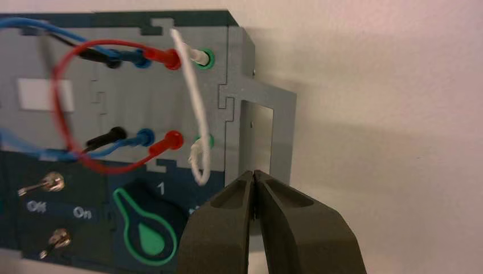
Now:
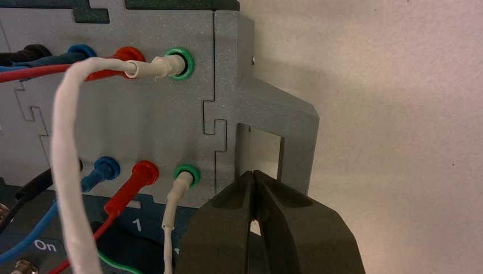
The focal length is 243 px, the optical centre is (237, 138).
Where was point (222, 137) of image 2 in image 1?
[230, 110]
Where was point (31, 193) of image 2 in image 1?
[95, 145]
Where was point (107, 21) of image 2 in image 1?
[161, 34]
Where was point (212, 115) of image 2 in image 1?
[224, 94]
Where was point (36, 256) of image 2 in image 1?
[72, 225]
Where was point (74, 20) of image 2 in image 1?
[140, 34]
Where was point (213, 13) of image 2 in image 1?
[227, 28]
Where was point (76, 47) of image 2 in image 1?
[139, 50]
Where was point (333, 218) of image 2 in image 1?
on the gripper
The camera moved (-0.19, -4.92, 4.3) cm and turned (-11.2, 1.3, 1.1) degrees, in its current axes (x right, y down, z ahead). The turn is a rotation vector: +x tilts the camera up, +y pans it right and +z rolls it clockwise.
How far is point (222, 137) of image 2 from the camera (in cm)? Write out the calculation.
Same point in image 1: (230, 110)
Lens distortion: small
Corrected for the turn = (230, 110) rotated by (11.2, -1.3, -1.1) degrees = (223, 60)
Shift in y = 60 - 137 = -77 px
Pixels from centre = 60 - 138 = -78 px
Depth = (focal length * move down - pixels from centre * move ahead) / shift = (243 * (-4.92) - (-78) * 4.3) / (-77) = (-1195.56 - (-335.4)) / (-77) = -860.16 / (-77) = 11.2 cm
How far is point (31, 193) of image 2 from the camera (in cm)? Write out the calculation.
Same point in image 1: (95, 145)
Lens distortion: small
Corrected for the turn = (95, 145) rotated by (11.2, -1.3, -1.1) degrees = (85, 100)
Shift in y = 100 - 193 = -93 px
Pixels from centre = 100 - 138 = -38 px
Depth = (focal length * move down - pixels from centre * move ahead) / shift = (243 * (-4.92) - (-38) * 4.3) / (-93) = (-1195.56 - (-163.4)) / (-93) = -1032.16 / (-93) = 11.1 cm
